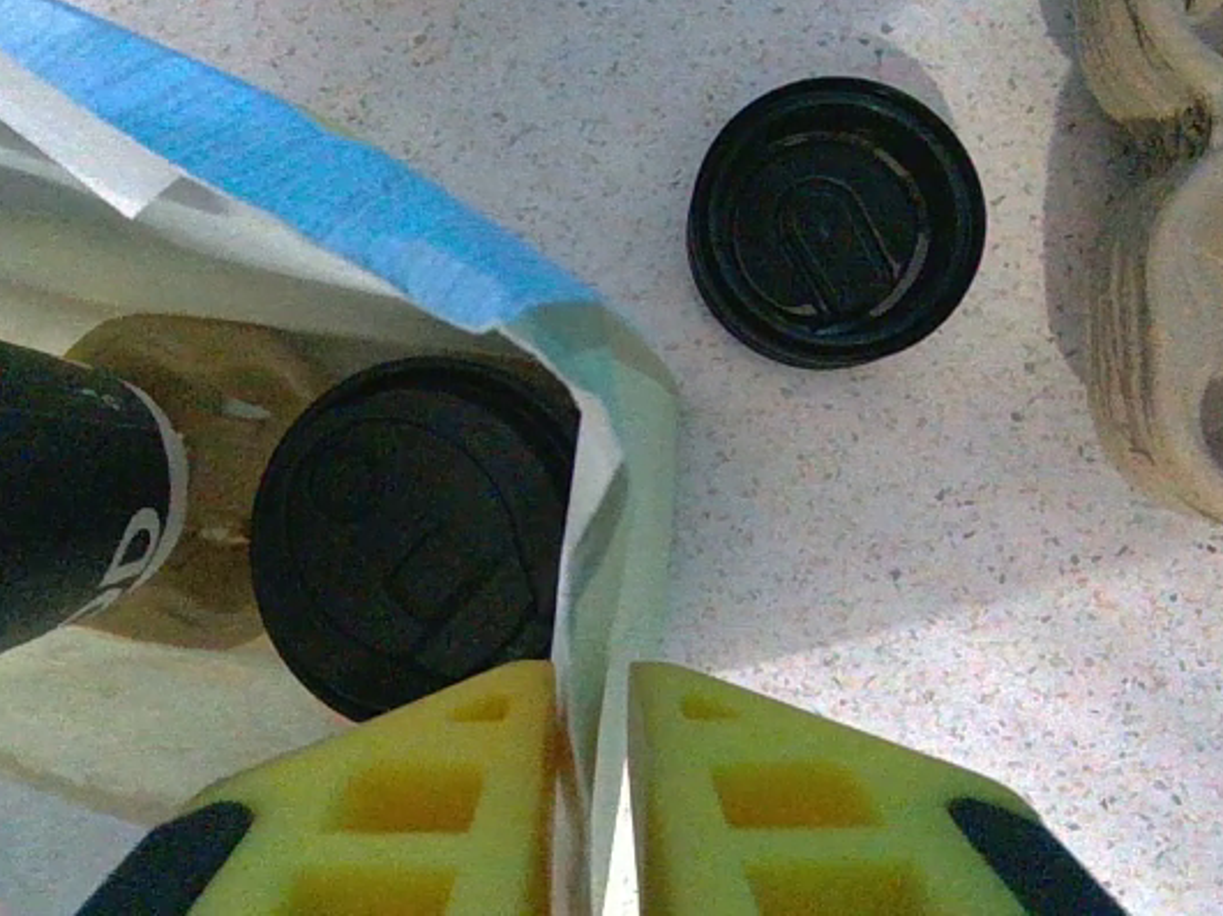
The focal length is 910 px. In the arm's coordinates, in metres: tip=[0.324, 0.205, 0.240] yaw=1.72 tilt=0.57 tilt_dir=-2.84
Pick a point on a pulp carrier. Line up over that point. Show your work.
Pulp carrier: pixel (1198, 155)
Where the gripper would land: (653, 533)
Error right in the picture ≈ 0.148 m
Error up in the picture ≈ 0.103 m
Picture right, in the arm's axes = (cos(yaw), sin(yaw)) = (cos(1.72), sin(1.72)) = (-0.149, 0.989)
Picture up, in the arm's axes = (-sin(yaw), cos(yaw)) = (-0.989, -0.149)
Move = error right * picture right + error up * picture up = 0.148 * (-0.149, 0.989) + 0.103 * (-0.989, -0.149) = (-0.124, 0.131) m
Goal = tip + move = (0.324, 0.205) + (-0.124, 0.131) = (0.200, 0.336) m
Length of the move = sqrt((-0.124)^2 + 0.131^2) = 0.180 m
Lined up before moving (within 0.02 m)? 0.180 >= 0.02, so no
